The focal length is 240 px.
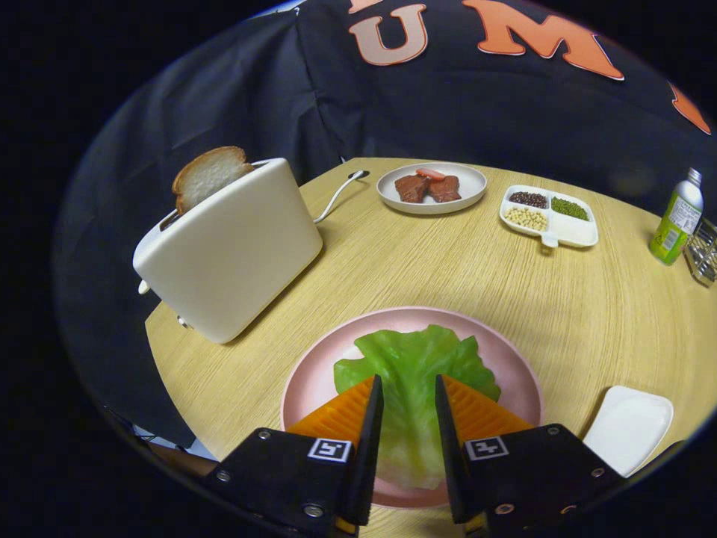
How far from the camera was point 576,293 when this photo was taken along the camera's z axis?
0.189 meters

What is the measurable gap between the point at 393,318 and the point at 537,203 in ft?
1.036

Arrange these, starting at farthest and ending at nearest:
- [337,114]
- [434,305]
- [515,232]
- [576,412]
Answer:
[337,114], [515,232], [434,305], [576,412]

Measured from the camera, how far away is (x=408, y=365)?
0.521ft

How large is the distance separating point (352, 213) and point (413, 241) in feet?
0.522

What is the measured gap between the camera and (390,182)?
0.470 m

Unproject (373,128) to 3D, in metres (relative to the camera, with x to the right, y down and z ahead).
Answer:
(0.023, -0.625, 0.805)

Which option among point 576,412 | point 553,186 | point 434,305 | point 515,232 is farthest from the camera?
point 553,186

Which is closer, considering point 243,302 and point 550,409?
point 550,409

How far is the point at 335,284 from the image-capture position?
1.023 feet

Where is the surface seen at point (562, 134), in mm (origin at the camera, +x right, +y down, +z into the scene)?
(450, -387, 336)

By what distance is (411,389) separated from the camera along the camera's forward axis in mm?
144

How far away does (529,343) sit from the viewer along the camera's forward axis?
0.177m

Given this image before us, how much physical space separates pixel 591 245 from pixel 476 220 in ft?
0.583

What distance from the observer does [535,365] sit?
0.523 ft

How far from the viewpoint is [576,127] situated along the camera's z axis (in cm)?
29.3

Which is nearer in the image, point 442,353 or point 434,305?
point 442,353

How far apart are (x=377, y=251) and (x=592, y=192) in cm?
48.6

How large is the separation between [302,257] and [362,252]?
8.5 centimetres

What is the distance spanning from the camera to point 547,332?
0.177 metres

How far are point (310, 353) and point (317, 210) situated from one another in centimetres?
37.9

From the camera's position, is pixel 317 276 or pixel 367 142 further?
pixel 367 142

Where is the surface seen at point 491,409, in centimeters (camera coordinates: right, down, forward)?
(5.8, 7.5, 8.3)
